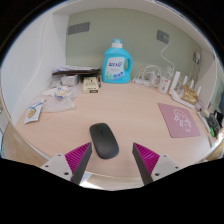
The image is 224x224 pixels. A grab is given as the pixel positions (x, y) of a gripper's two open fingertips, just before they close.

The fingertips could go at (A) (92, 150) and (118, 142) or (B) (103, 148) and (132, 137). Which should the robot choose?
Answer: A

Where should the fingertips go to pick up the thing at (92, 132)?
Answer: [[88, 144], [116, 136]]

